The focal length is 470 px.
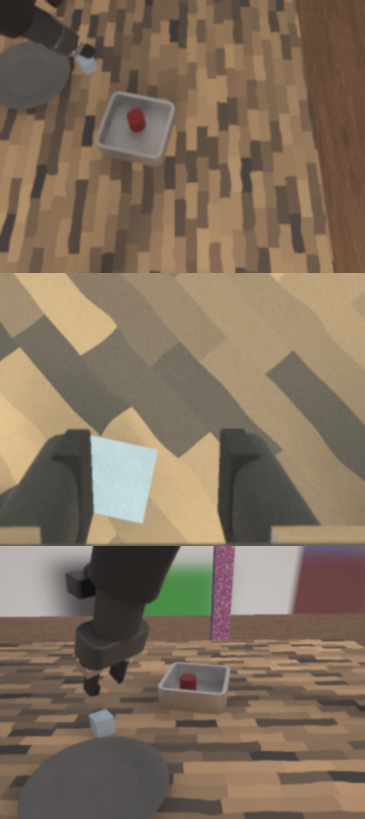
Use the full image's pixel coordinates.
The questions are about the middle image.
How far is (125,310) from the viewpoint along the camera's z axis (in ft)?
0.75

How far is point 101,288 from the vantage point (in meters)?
0.23

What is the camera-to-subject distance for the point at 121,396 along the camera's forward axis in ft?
0.71

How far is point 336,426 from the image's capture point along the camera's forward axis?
0.23 m

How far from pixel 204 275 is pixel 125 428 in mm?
88

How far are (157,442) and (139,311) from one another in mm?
66

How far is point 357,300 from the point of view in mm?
244

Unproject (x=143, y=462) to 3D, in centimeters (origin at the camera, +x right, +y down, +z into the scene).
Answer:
(-1.5, 2.1, 18.4)

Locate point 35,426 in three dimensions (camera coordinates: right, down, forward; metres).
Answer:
(-0.067, 0.008, 0.210)

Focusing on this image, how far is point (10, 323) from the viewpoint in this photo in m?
0.22

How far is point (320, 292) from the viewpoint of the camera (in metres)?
0.24

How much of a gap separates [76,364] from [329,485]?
0.429 feet

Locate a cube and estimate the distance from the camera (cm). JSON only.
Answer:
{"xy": [121, 478], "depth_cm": 18.1}

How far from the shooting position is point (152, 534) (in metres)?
0.21
